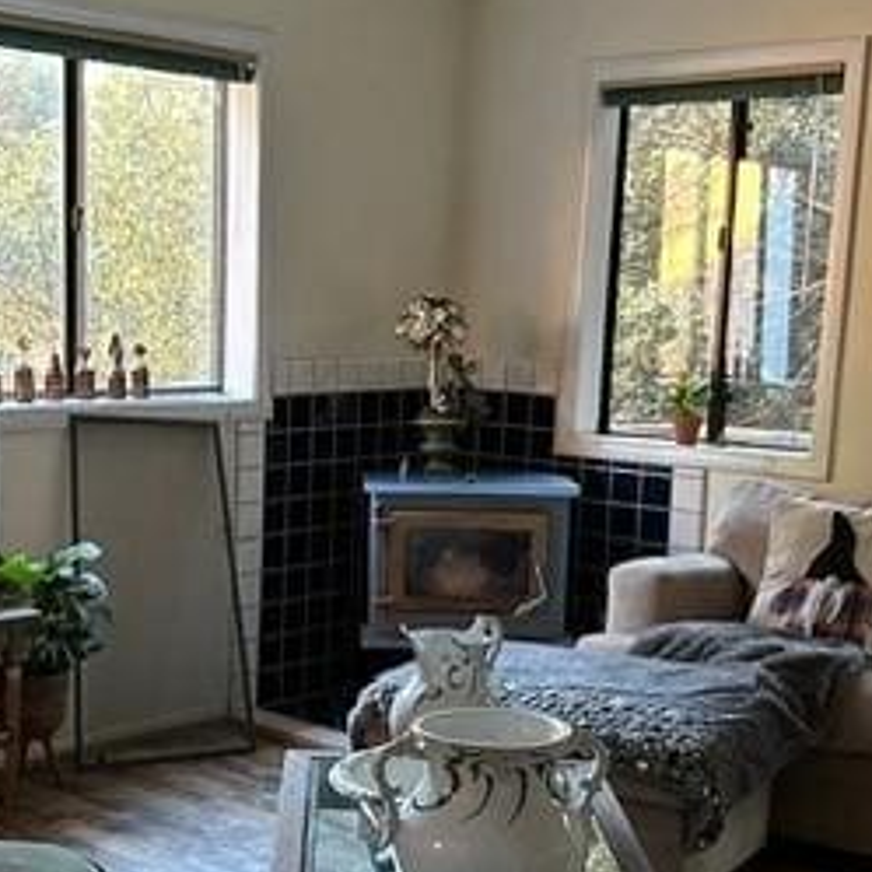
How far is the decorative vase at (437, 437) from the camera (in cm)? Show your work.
Edges: (430, 406), (430, 476)
Actual size ≈ 23.7 cm
Size in the image = 476 − 406 = 70 px
Focal length ≈ 1560 px
Depth = focal length × actual size / size in the image = 1560 × 23.7 / 70 = 528.2 cm
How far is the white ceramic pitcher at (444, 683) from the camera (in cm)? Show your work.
Edges: (407, 628), (407, 733)
Actual size ≈ 17.2 cm
Size in the image = 733 − 628 = 105 px
Depth = focal length × actual size / size in the image = 1560 × 17.2 / 105 = 255.5 cm
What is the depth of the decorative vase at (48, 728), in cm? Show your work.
Edges: (51, 668), (44, 770)
Actual size ≈ 27.5 cm
Size in the image = √((51 − 44)² + (770 − 668)²) = 102 px
Depth = focal length × actual size / size in the image = 1560 × 27.5 / 102 = 420.6 cm
